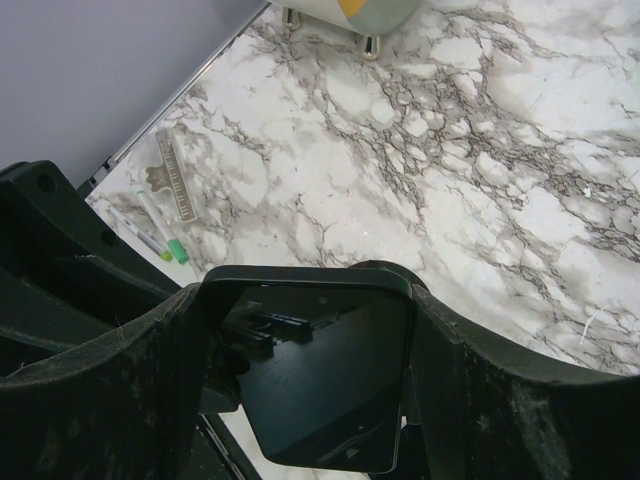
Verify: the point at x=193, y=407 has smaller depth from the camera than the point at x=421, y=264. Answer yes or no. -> Yes.
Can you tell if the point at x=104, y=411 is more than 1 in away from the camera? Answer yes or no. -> Yes.
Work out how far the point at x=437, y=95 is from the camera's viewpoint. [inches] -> 16.5 in.
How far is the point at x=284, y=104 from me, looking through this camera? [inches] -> 18.9 in.
